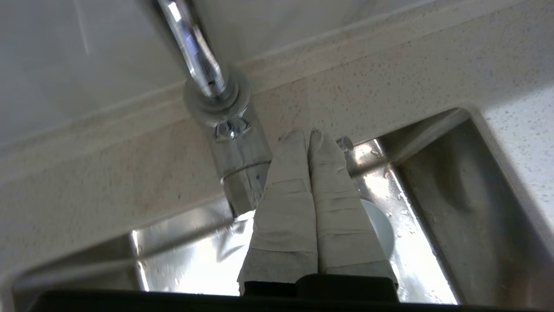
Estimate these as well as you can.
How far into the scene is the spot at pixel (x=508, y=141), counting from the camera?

The spot at pixel (x=508, y=141) sits about 29.1 cm away.

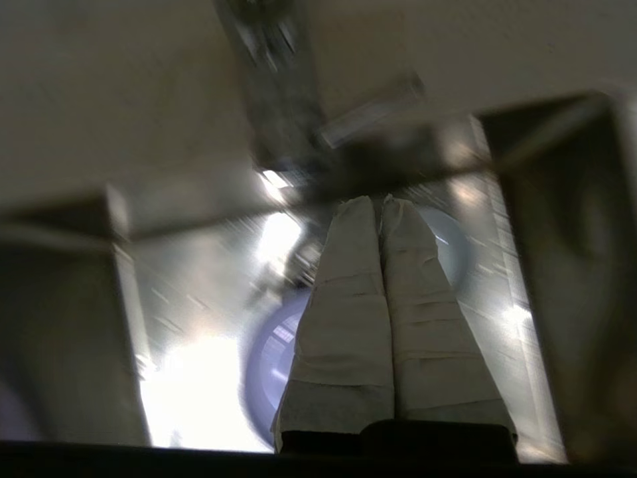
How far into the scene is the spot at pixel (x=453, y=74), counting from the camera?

The spot at pixel (x=453, y=74) sits about 31.8 cm away.

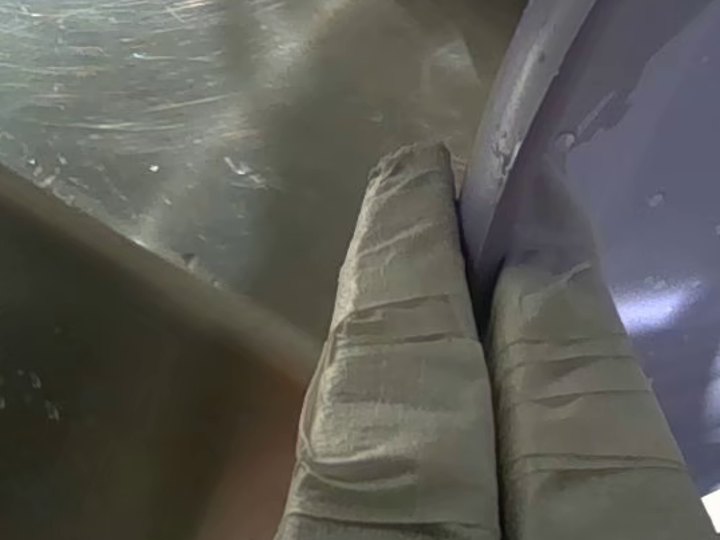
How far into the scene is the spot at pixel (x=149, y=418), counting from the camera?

The spot at pixel (x=149, y=418) sits about 22.7 cm away.

